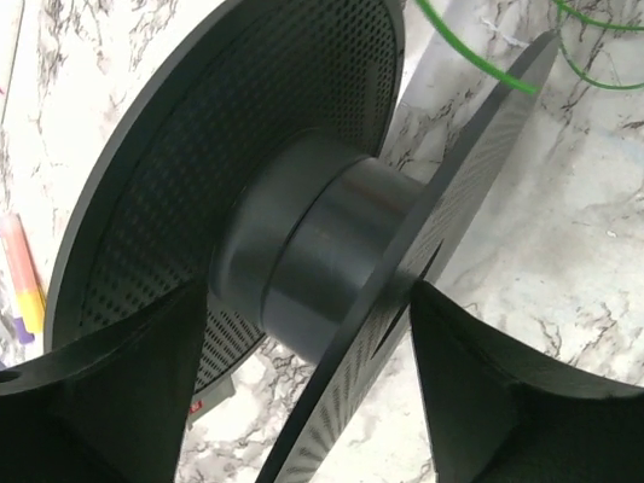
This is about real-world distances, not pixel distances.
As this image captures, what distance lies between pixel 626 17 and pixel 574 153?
0.206 feet

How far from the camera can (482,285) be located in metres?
0.267

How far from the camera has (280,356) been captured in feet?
1.154

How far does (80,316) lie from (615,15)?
24.3 cm

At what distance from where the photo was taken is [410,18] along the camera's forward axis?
0.246 metres

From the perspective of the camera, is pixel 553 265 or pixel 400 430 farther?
pixel 400 430

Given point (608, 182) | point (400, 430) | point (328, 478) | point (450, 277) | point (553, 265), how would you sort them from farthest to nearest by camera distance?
point (328, 478)
point (400, 430)
point (450, 277)
point (553, 265)
point (608, 182)

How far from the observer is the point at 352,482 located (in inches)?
13.90

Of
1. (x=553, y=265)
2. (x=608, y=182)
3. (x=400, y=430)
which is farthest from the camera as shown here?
(x=400, y=430)

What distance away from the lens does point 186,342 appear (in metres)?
0.128

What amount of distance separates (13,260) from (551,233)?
1.550ft

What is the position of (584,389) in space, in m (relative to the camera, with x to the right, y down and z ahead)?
(0.036, 0.020, 0.065)

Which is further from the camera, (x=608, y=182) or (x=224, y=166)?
(x=608, y=182)

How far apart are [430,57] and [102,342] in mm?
217

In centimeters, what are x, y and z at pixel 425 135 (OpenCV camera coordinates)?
(5.7, -5.8, 25.9)

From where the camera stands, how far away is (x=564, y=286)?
0.247 m

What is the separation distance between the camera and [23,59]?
396 mm

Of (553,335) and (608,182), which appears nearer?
(608,182)

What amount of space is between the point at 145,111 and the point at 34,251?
427mm

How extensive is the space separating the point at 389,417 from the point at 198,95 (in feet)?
0.872

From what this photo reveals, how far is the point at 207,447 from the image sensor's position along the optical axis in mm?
420

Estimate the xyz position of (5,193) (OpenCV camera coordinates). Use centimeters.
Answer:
(-30.8, -4.6, 45.9)

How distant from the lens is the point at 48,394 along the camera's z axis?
0.067 metres
